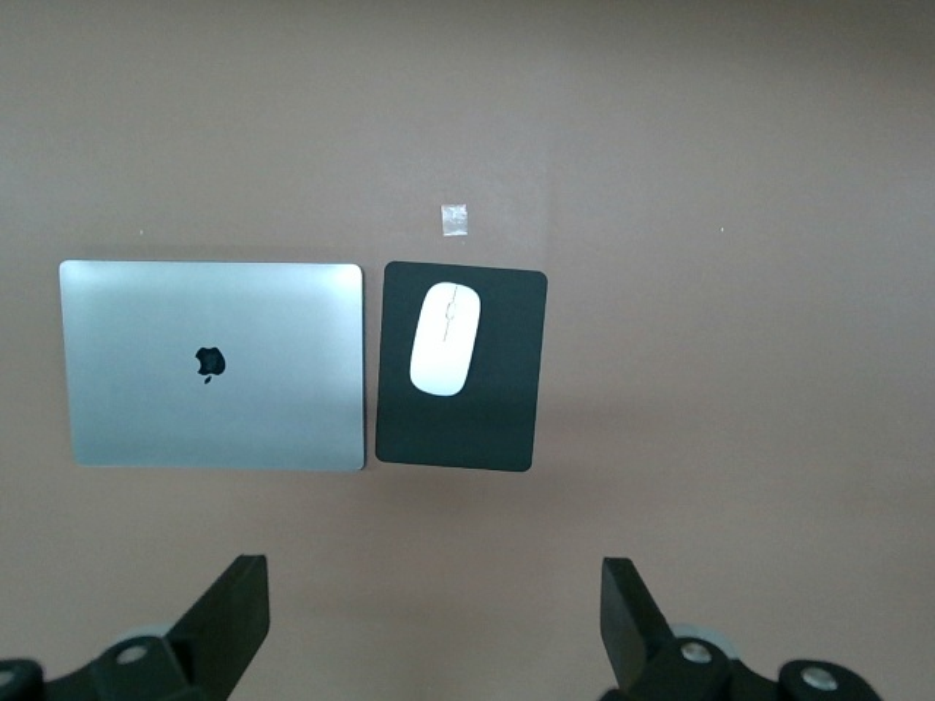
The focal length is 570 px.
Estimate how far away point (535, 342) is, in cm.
57.3
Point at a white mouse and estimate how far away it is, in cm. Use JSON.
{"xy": [446, 332], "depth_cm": 57.2}
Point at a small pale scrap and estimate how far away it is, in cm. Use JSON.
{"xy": [453, 212], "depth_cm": 55.7}
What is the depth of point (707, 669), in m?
0.099
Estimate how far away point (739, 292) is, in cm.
56.5
